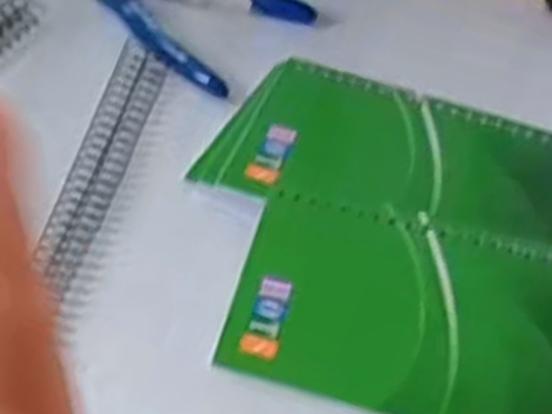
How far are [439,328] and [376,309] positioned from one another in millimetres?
23

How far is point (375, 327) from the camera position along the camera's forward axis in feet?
1.31

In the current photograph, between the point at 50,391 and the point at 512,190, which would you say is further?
the point at 512,190

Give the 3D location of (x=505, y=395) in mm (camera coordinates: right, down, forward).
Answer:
(80, 66, 387)

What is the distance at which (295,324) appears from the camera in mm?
402

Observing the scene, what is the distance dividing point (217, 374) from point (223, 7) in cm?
19.6

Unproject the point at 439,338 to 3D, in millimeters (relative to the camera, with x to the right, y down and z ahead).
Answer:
(58, 47, 396)

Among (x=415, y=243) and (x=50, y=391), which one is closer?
(x=50, y=391)

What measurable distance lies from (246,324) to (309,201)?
0.06 meters

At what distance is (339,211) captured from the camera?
42.3cm

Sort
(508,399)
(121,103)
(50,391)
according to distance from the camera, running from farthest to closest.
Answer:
(121,103) > (508,399) > (50,391)

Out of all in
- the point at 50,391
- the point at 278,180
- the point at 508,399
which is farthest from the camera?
the point at 278,180

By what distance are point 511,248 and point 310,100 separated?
0.11 meters

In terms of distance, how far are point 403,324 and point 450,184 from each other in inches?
2.69

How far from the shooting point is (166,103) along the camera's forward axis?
48.2cm

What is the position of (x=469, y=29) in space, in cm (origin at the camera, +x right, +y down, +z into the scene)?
(9.1, -8.3, 51.8)

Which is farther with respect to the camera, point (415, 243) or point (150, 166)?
point (150, 166)

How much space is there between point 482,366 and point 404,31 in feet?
0.62

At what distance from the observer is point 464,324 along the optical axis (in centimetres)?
39.7

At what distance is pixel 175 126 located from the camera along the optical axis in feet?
1.56

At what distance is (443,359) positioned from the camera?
39.3 centimetres

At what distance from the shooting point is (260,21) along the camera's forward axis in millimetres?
512

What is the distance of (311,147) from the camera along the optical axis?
17.61 inches
